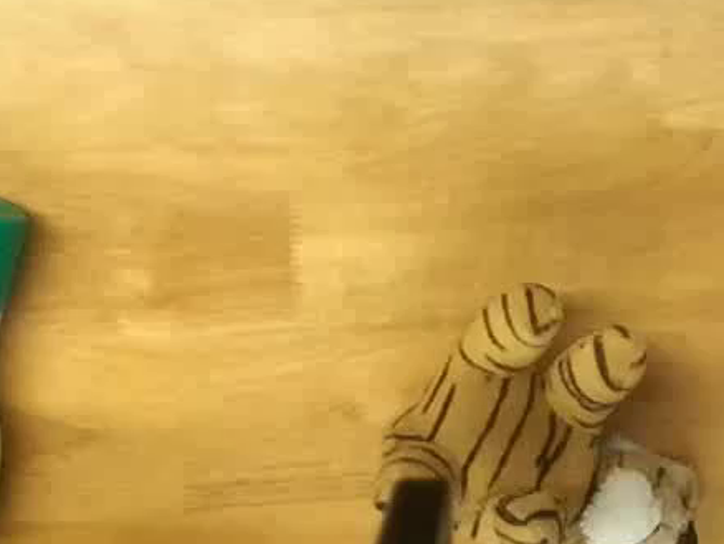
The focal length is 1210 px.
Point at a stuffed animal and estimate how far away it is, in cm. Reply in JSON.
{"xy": [581, 501], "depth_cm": 45.0}
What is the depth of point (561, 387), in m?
0.441
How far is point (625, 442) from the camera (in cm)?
48.4
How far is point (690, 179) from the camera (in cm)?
47.1
